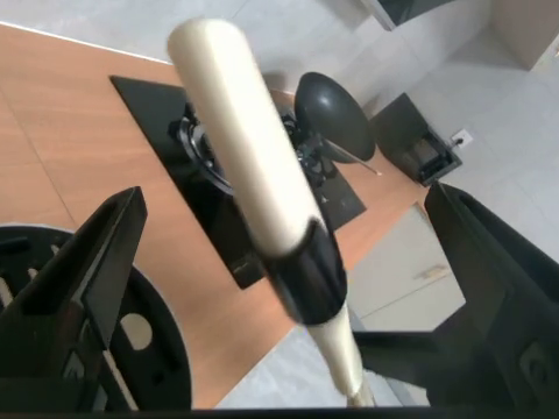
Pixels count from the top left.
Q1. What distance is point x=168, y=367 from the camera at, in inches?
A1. I'd say 7.8 inches.

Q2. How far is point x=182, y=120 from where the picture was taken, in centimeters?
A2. 71.5 centimeters from the camera.

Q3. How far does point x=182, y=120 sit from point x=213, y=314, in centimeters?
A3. ~37.5 centimeters

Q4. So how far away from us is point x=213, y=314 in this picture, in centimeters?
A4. Looks like 54.7 centimeters.

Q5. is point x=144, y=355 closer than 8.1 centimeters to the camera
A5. No.

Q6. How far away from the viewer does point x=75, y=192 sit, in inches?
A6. 18.5 inches.

